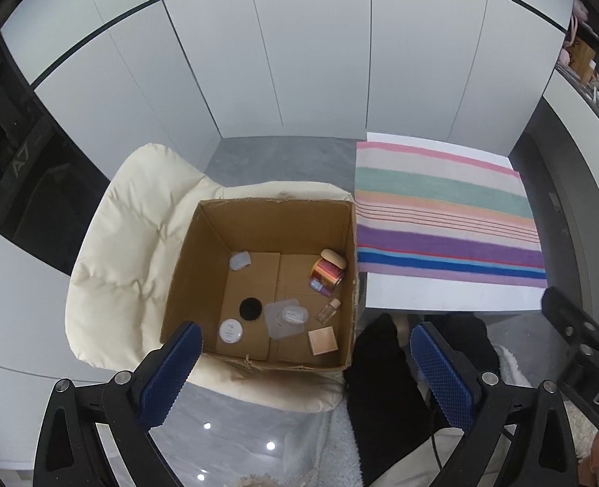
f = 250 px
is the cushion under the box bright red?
No, the cushion is cream colored.

I'd like to know which is nearer the camera: the pale lid at pixel (240,259) or the striped red-orange container at pixel (327,272).
striped red-orange container

Please give distance of the cream cushioned chair at pixel (114,242) from the striped cloth at pixel (443,208). (in cm)
78.0

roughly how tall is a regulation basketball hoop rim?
10 feet, about 3.05 m

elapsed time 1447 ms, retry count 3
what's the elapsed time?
The elapsed time is 1447 ms.

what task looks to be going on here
sorting or packing small items

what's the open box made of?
cardboard, by the look of it

